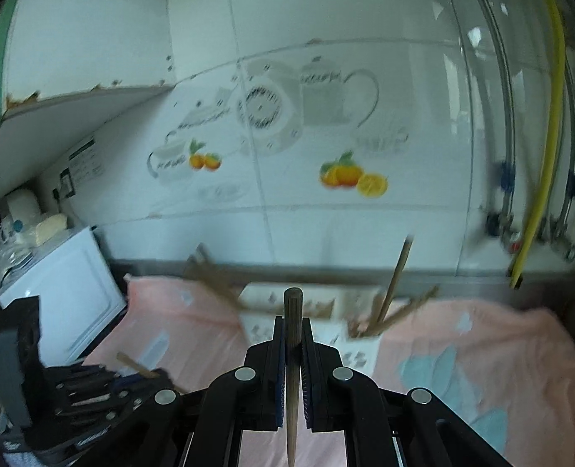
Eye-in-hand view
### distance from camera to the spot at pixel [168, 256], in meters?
Close to 0.546 metres.

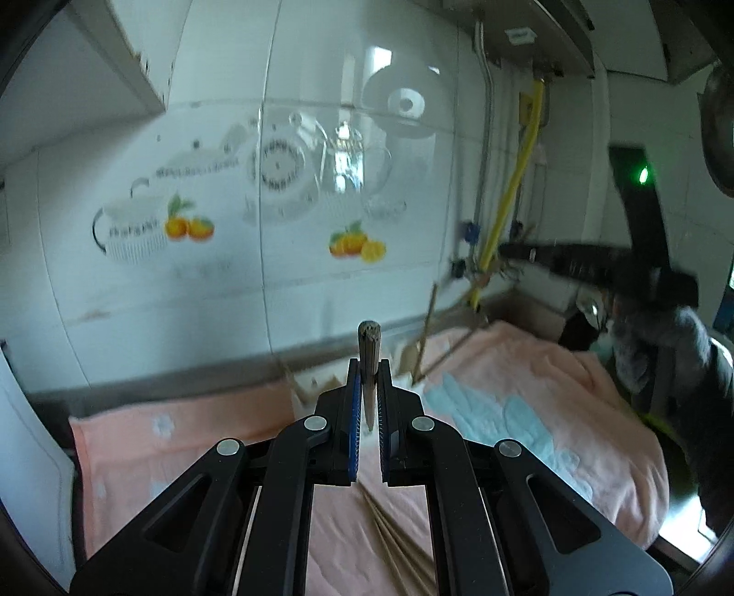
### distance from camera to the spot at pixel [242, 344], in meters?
Close to 0.388 metres.

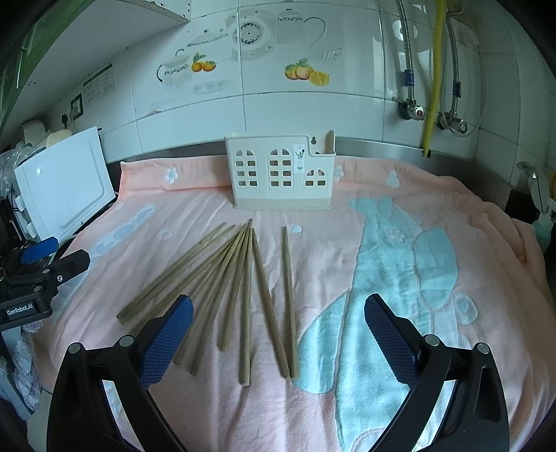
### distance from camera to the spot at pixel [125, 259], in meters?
Close to 0.296 metres.

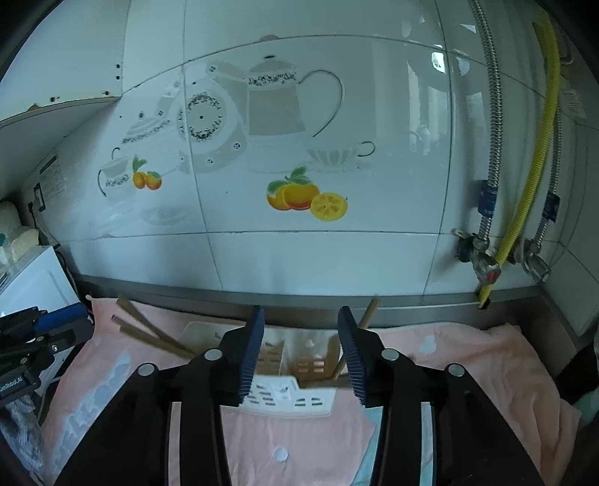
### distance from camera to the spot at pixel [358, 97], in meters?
Close to 0.205 metres.

